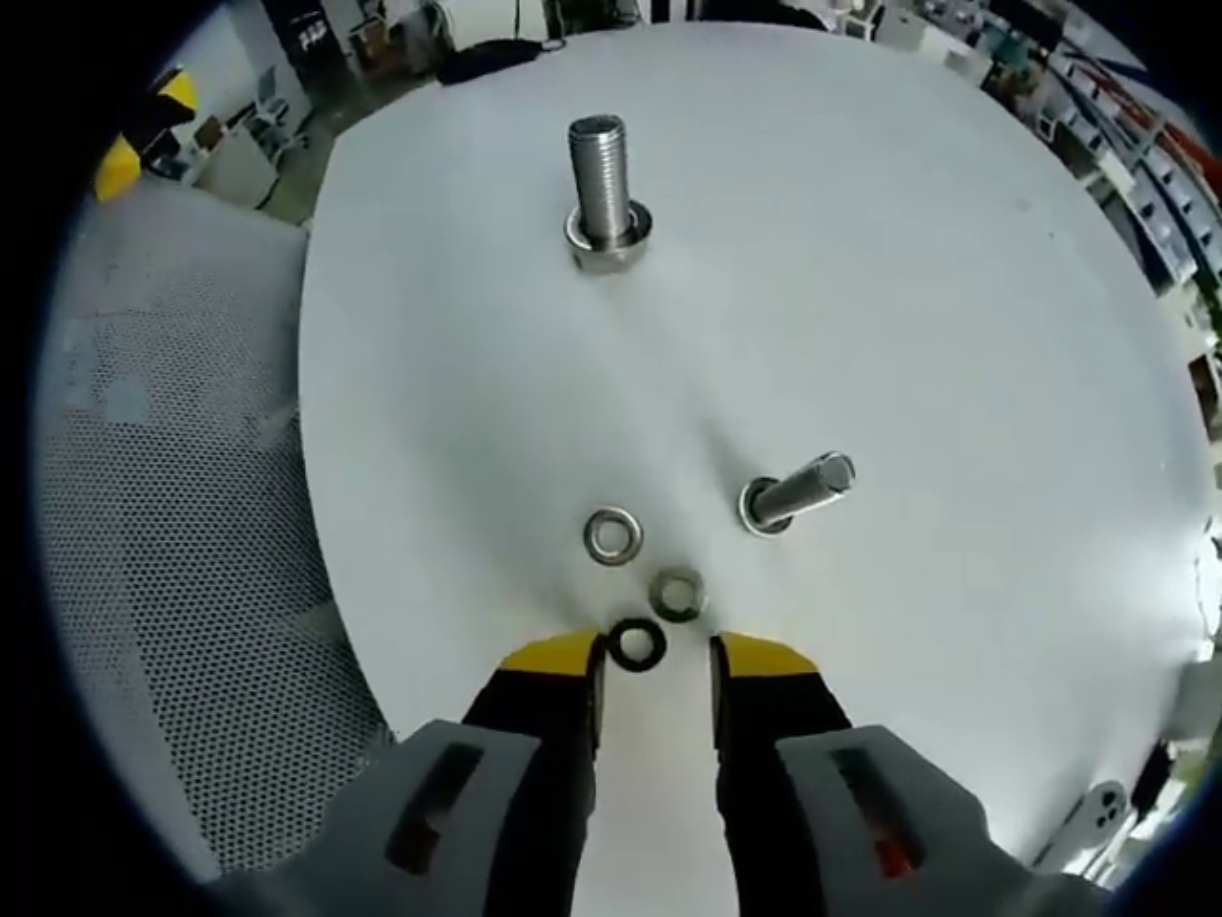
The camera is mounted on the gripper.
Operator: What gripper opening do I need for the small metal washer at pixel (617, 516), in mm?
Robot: Probably around 20 mm.
